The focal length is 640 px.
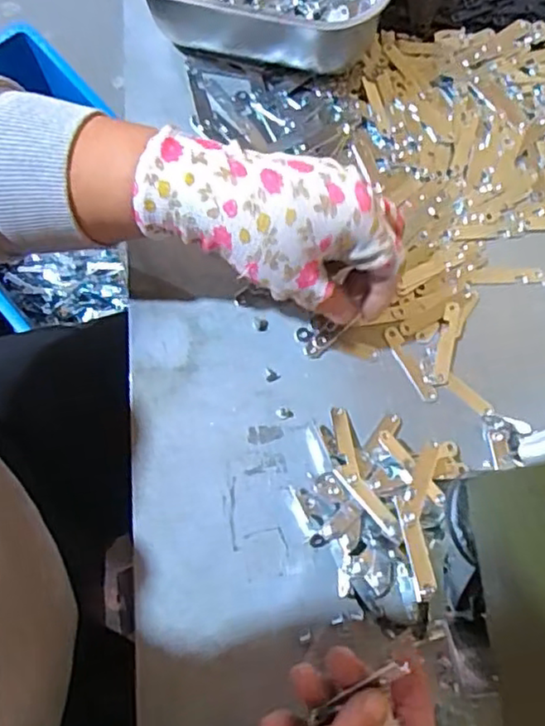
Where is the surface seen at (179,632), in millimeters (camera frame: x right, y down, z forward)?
(-52, 150, 356)

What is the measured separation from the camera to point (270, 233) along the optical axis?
0.31 metres

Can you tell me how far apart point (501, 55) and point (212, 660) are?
17.82 inches

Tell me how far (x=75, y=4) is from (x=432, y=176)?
1.59 metres

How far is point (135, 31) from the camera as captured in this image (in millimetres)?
459

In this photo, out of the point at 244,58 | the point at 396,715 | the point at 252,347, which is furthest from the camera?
the point at 244,58

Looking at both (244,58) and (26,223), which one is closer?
(26,223)

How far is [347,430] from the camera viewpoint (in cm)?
39.3

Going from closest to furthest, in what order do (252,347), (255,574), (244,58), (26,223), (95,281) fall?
(26,223) < (255,574) < (252,347) < (244,58) < (95,281)

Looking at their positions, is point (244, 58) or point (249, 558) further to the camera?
point (244, 58)

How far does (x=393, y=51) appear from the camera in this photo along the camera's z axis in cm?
46.3

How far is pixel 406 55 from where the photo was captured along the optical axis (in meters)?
0.46

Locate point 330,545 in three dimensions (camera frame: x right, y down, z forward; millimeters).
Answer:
(34, 107, 374)

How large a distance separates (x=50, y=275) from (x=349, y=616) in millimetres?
798

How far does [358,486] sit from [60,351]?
329mm

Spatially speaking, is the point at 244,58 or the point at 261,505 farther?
the point at 244,58

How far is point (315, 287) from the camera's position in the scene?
0.34m

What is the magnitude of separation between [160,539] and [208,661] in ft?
0.24

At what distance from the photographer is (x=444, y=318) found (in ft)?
1.35

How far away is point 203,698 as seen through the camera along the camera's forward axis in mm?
352

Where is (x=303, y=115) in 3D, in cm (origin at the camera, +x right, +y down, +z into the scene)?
(2.2, -17.4, 45.0)

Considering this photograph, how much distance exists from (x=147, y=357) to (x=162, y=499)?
0.09 metres

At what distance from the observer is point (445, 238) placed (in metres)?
0.43
